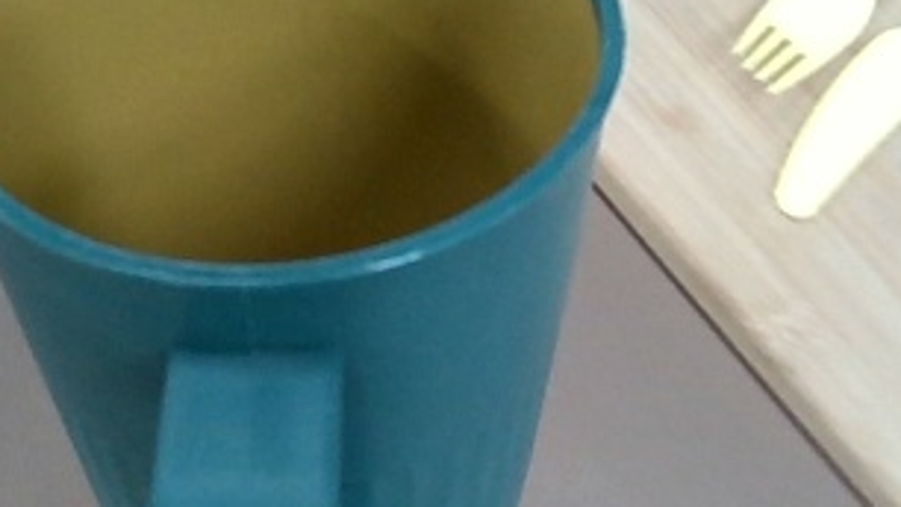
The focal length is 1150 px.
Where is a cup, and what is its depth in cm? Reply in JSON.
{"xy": [269, 98], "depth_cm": 17.5}
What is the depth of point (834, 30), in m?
0.34
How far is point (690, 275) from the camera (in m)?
0.33
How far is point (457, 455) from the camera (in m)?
0.14
